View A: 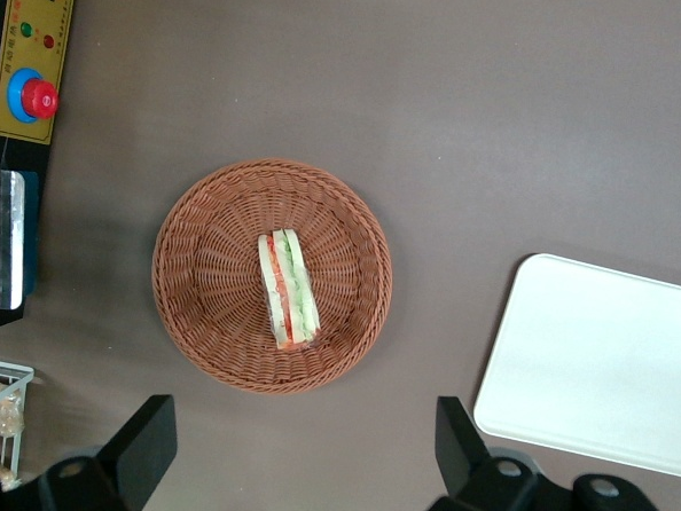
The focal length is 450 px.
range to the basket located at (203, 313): 0.59 meters
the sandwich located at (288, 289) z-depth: 0.51 meters
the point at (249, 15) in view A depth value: 0.55 meters
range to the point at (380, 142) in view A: 0.57 meters
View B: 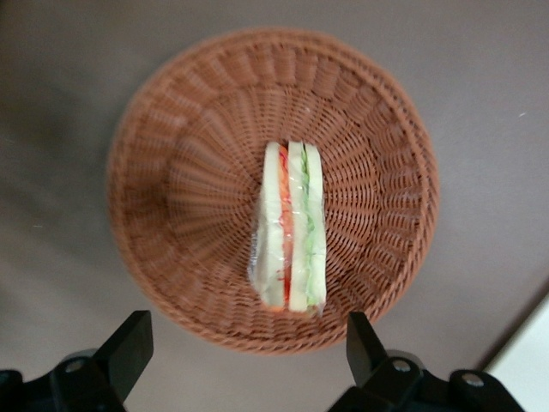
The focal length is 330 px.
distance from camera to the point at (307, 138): 0.32 meters
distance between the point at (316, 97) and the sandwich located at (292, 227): 0.13 meters
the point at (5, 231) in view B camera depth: 0.36 meters
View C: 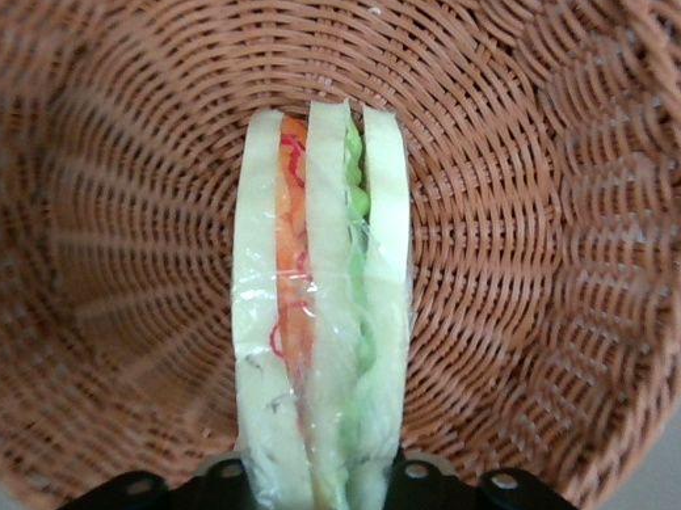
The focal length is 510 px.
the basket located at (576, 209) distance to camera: 0.19 meters
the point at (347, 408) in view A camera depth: 0.63 meters
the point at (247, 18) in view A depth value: 0.55 meters
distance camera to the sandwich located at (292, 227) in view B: 0.26 meters
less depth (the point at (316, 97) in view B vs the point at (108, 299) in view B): The point at (316, 97) in view B
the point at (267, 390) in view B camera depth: 0.39 meters
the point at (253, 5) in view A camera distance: 0.54 meters
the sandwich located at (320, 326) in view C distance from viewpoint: 0.13 meters
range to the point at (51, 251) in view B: 0.37 meters
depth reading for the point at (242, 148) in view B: 0.33 meters
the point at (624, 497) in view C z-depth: 0.24 meters
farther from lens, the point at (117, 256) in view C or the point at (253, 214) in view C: The point at (117, 256) in view C
